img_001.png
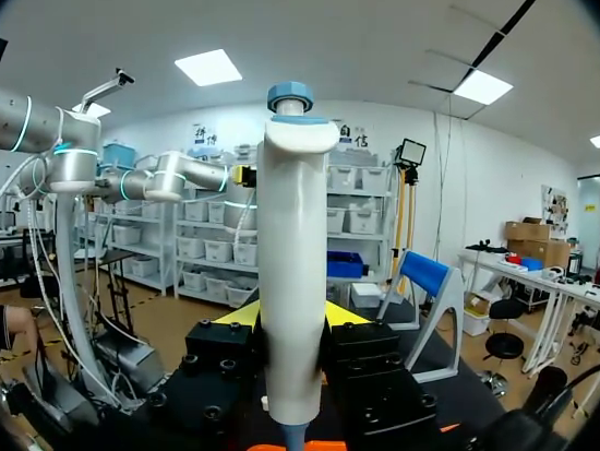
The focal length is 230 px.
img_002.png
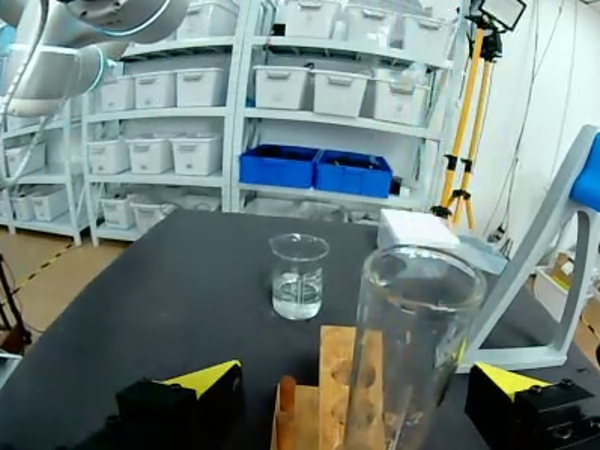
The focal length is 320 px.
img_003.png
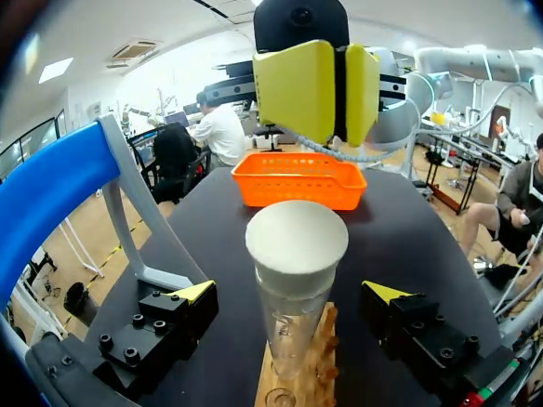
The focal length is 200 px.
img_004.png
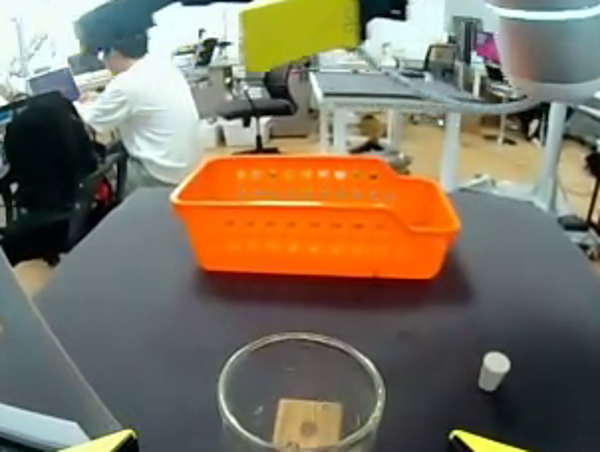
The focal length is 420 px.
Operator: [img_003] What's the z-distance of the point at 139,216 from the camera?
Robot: 6.5 feet, roughly.
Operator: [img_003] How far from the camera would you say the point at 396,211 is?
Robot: It's roughly 1.3 feet from the lens.
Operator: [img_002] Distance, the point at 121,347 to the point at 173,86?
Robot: It comes to 6.2 feet.
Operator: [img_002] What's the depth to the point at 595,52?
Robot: It's about 5.1 feet away.
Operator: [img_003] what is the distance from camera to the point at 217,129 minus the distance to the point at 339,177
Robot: The gap is 3.5 feet.
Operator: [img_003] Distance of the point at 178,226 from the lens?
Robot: Roughly 1.4 feet.
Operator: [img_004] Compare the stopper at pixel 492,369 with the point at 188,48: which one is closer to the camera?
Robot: The stopper at pixel 492,369 is closer to the camera.
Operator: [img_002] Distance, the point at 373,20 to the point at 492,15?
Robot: Just about 2.1 feet.
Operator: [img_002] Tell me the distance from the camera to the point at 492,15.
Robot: Depth: 3.6 feet.
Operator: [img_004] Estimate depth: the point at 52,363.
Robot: 0.7 feet.
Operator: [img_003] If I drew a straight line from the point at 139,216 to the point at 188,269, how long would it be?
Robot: It comes to 7.5 feet.
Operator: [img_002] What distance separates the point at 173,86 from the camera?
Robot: Maybe 5.8 feet.
